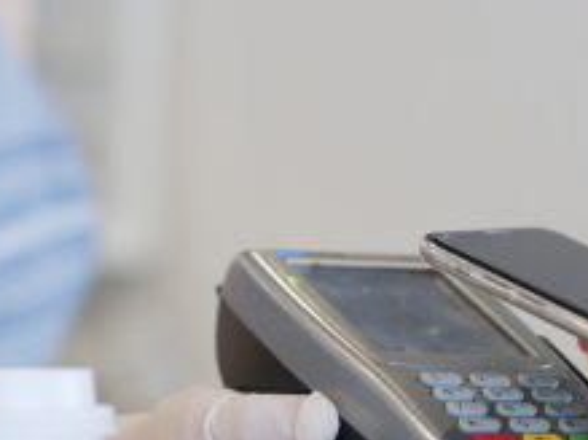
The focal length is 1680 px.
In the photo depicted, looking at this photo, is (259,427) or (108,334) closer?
(259,427)

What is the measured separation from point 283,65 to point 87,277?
534mm

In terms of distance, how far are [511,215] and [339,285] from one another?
1.78 m

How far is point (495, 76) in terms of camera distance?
2.47 meters

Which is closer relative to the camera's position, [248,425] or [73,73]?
[248,425]

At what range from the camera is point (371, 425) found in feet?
1.91

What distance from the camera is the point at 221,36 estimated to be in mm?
2371

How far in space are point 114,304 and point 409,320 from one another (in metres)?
1.63

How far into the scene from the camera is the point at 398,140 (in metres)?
2.45

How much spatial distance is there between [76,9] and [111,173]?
218 mm

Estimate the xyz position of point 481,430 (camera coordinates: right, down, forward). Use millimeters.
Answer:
(64, 71, 566)

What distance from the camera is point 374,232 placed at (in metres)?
2.44

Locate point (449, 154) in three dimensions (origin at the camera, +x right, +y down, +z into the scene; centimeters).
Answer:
(23, -10, 246)

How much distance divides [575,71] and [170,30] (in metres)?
0.60

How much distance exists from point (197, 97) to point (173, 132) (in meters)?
0.06

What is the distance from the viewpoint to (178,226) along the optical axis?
2359 millimetres

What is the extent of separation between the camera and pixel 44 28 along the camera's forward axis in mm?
2188

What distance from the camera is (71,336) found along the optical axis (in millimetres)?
2210

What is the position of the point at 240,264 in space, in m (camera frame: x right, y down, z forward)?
(-0.02, 0.02, 0.68)

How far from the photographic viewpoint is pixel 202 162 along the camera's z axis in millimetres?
2367
